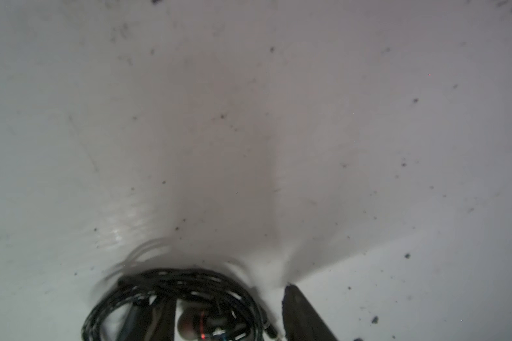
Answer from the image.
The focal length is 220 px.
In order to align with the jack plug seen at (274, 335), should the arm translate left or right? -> right
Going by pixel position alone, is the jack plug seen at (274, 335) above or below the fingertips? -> below
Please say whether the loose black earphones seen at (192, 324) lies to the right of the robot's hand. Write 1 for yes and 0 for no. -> 0
